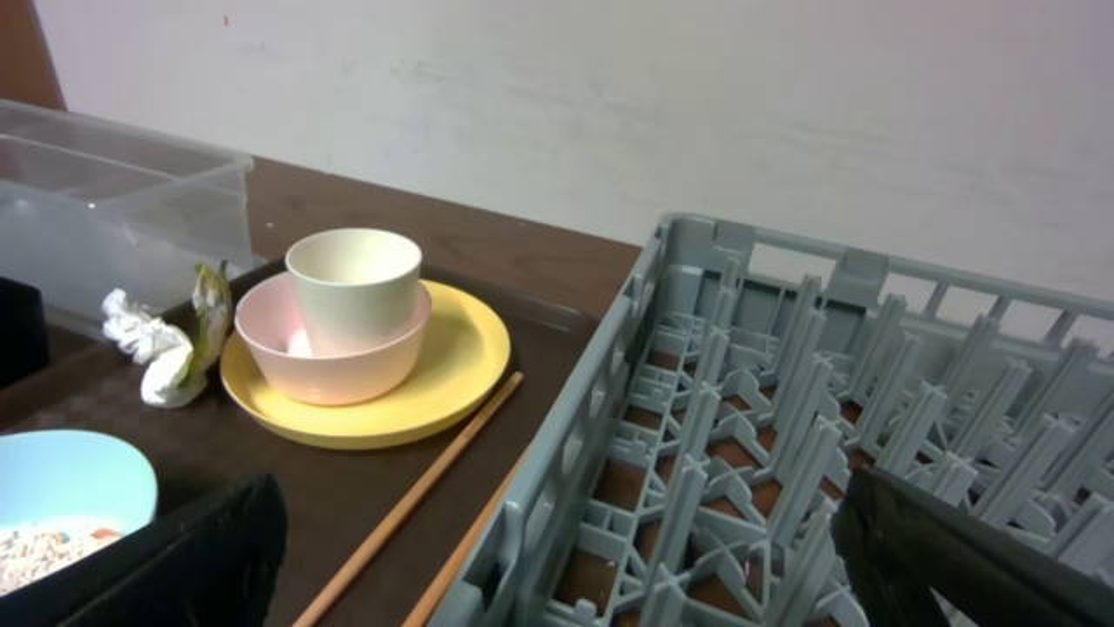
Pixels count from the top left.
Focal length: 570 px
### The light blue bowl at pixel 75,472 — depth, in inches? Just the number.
9.9

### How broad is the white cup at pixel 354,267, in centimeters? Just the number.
6.9

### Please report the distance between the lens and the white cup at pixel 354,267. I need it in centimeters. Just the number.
35.5

